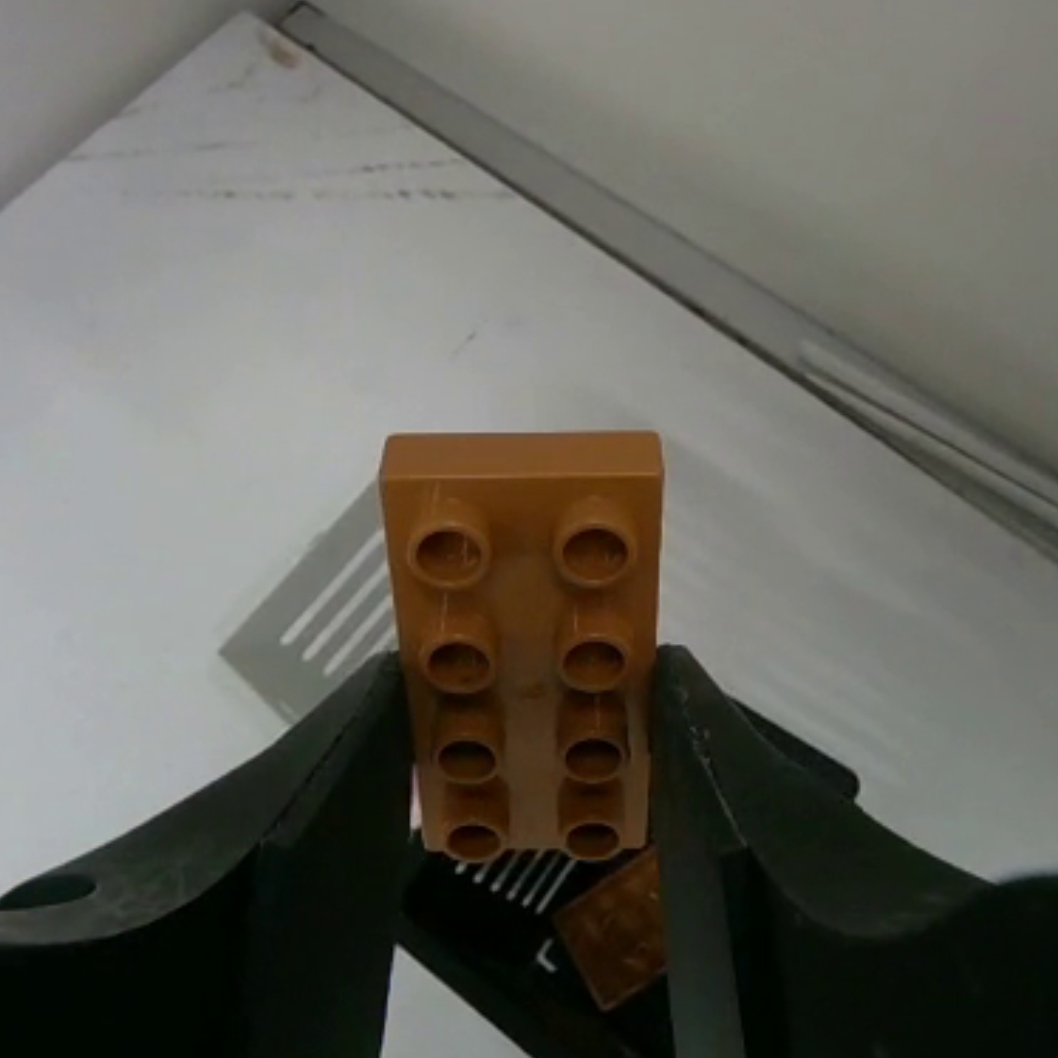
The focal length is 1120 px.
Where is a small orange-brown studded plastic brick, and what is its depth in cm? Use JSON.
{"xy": [521, 536], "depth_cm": 12.7}
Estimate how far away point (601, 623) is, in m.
0.131
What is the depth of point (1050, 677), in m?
0.335
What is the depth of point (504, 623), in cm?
13.3
